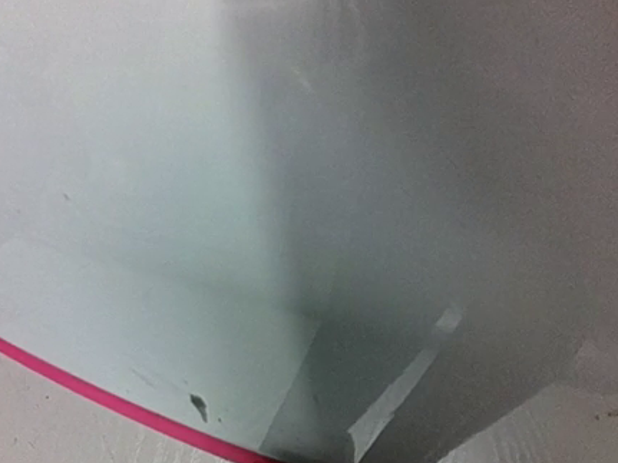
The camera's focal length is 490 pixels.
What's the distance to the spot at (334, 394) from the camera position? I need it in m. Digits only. 0.098
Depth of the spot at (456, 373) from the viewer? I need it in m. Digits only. 0.092
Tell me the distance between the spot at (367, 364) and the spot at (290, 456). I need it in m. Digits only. 0.032
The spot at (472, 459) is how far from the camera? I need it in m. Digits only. 0.100
